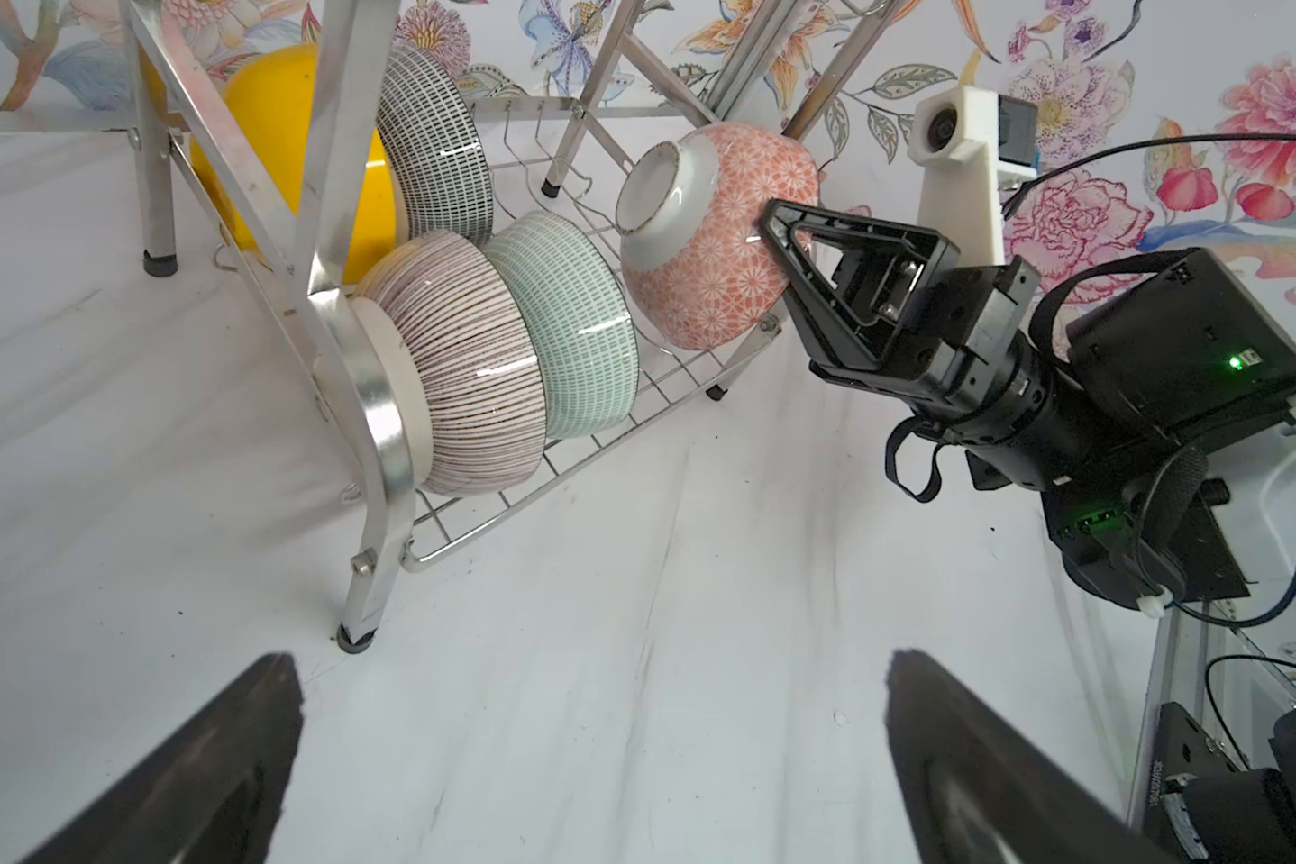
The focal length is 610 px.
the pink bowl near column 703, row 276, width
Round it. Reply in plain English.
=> Roughly 8 cm.
